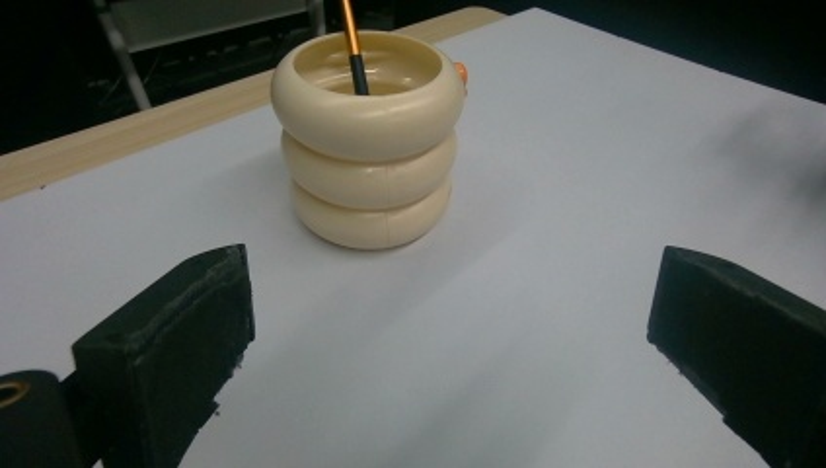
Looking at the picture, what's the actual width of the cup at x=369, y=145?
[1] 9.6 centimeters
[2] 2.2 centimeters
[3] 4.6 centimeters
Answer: 1
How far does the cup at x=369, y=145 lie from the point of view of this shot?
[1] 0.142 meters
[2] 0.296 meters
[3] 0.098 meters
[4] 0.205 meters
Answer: 4
